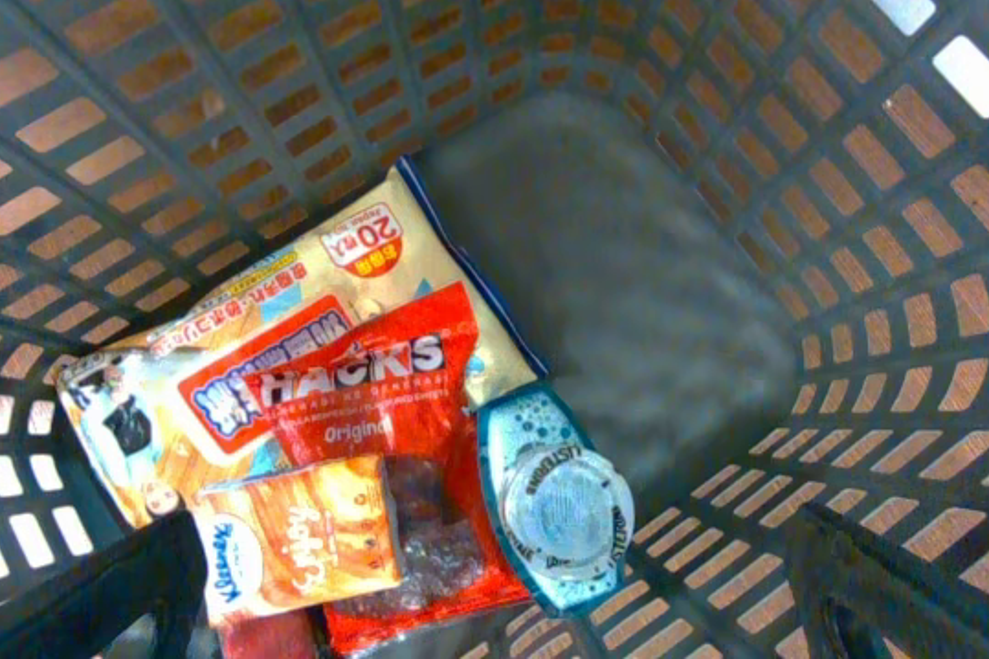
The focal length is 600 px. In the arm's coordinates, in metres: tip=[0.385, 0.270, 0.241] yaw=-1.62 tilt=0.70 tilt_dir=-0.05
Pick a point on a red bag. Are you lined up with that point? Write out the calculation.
Red bag: at (366, 399)
Where the gripper would land, going straight down: (499, 497)
Gap right in the image ≈ -0.059 m
Gap up in the image ≈ 0.043 m
Image right, in the arm's axes = (cos(yaw), sin(yaw)) = (cos(-1.62), sin(-1.62)) = (-0.049, -0.999)
Image up, in the arm's axes = (-sin(yaw), cos(yaw)) = (0.999, -0.049)
Move = gap right · image right + gap up · image up = -0.059 · (-0.049, -0.999) + 0.043 · (0.999, -0.049) = (0.046, 0.057) m
Goal = tip + move = (0.385, 0.270) + (0.046, 0.057) = (0.431, 0.327) m
Length of the move = √(0.046² + 0.057²) = 0.073 m
Lined up (within 0.02 m)? 0.073 ≥ 0.02, so no
